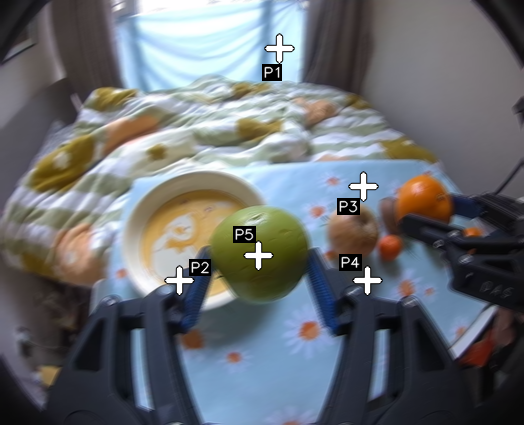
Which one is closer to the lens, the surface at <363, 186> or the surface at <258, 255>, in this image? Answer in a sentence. That would be the surface at <258, 255>.
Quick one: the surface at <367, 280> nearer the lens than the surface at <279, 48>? Yep
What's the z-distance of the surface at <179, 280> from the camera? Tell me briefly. Somewhere near 0.080 m.
